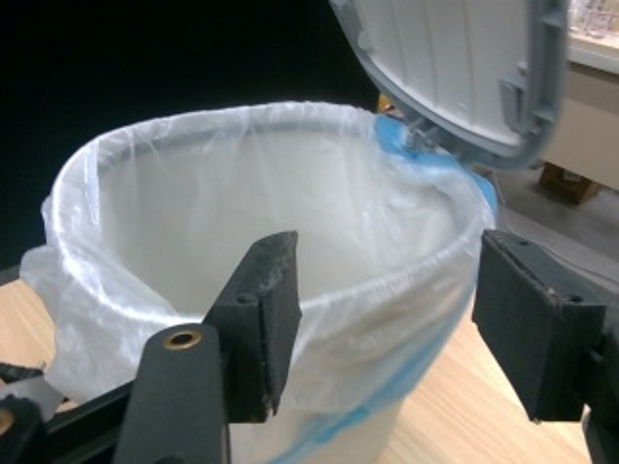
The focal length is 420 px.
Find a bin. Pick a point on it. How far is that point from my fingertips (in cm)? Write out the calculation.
Where the fingertips would meet: pixel (382, 256), depth ≈ 11.2 cm
Bin: pixel (229, 194), depth ≈ 31.7 cm
Forward = object depth − fingertip depth = 31.7 − 11.2 = 20.5 cm
Right of the fingertips ≈ -9.9 cm
Down from the fingertips ≈ -3.5 cm
Total distance = √(forward² + right² + down²) = √(20.5² + (-9.9)² + (-3.5)²) = 23.0 cm
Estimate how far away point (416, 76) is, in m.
0.256
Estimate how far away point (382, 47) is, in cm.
27.2
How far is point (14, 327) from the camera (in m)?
0.415
